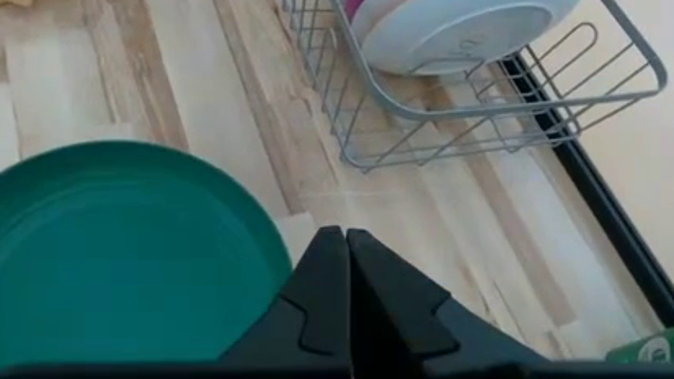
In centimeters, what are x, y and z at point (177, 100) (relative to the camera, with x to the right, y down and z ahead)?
(-15.2, -8.4, 48.9)

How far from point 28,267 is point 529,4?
45.1 cm

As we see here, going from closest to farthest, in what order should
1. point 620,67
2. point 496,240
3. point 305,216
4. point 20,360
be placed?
point 20,360
point 305,216
point 496,240
point 620,67

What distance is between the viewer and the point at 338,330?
6.6 cm

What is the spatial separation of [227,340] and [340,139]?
0.228 meters

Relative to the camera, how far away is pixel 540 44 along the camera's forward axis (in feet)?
2.360

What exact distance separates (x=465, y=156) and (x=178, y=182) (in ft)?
1.011

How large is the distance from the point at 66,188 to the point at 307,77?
270mm

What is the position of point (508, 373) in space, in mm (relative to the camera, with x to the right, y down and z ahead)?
(13, 14, 42)

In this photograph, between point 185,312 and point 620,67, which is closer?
point 185,312

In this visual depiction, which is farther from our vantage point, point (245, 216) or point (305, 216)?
point (305, 216)

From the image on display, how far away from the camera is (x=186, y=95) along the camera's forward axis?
19.47 inches

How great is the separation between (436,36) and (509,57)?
233mm

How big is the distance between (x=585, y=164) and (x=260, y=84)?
37.4 centimetres

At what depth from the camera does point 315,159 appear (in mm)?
509

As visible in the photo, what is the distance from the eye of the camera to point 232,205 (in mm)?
425

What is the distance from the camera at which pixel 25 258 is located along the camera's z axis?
14.35 inches

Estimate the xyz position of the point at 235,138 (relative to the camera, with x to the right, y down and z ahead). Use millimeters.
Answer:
(-95, -48, 490)

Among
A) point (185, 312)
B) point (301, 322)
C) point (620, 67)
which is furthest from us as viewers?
point (620, 67)

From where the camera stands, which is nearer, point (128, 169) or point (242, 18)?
point (128, 169)

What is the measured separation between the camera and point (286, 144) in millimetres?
505

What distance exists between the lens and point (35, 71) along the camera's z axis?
0.452 m

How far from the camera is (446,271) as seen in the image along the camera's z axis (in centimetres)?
49.5
